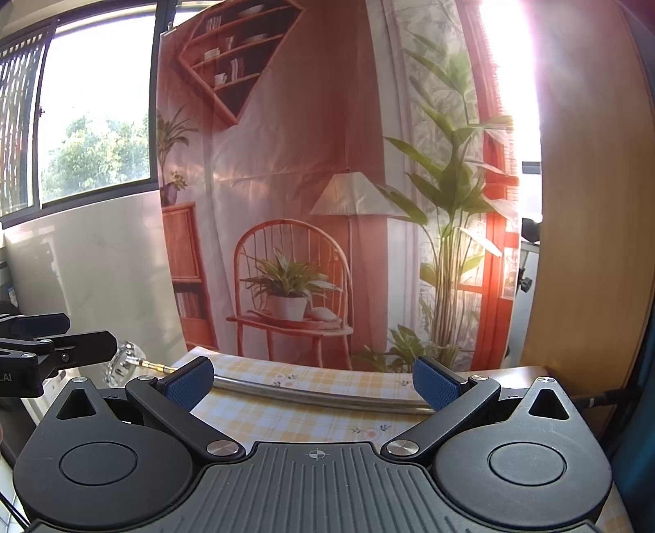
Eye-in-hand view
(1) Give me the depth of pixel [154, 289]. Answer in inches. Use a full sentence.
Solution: From the viewpoint of this photo, pixel [154, 289] is 52.6 inches away.
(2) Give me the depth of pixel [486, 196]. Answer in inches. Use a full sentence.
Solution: From the viewpoint of this photo, pixel [486, 196] is 27.6 inches away.
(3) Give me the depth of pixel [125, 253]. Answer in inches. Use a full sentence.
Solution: From the viewpoint of this photo, pixel [125, 253] is 48.5 inches away.
